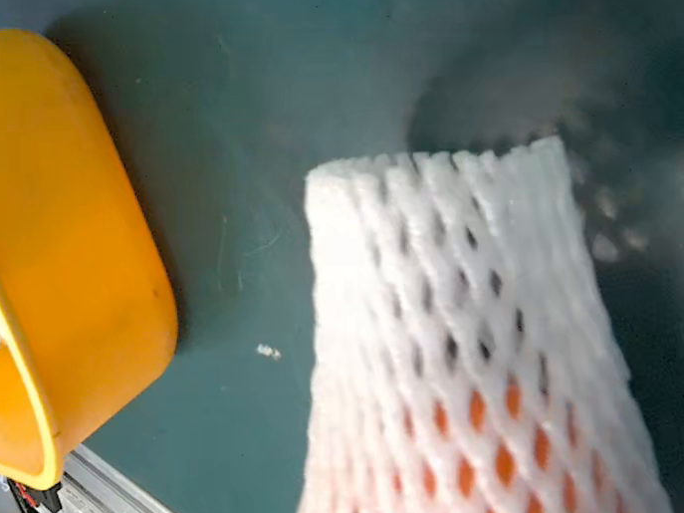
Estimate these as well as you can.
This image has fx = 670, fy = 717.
Along the camera's viewing axis, point x=396, y=246 is 4.8 inches out.
The real-world distance between point x=673, y=258 and point x=109, y=31 is approximately 7.5 inches.
Going straight from point x=477, y=243 to point x=396, y=246 covers 0.6 inches.
The nearer to the camera, of point x=194, y=89 and point x=492, y=484, is point x=492, y=484.
From the lens, point x=109, y=31 is about 9.0 inches away.
From the viewpoint of this photo, point x=673, y=258 is 5.2 inches away.
The camera depth at point x=477, y=243 is 4.7 inches.
